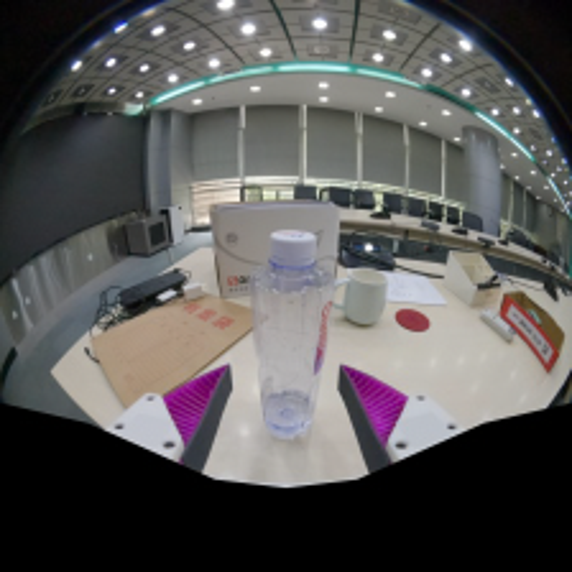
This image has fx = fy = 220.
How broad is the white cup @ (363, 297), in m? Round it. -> 0.08 metres
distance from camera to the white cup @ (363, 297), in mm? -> 411 millimetres
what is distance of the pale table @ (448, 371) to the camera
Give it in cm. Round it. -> 30 centimetres
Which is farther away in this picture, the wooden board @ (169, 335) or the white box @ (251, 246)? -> the white box
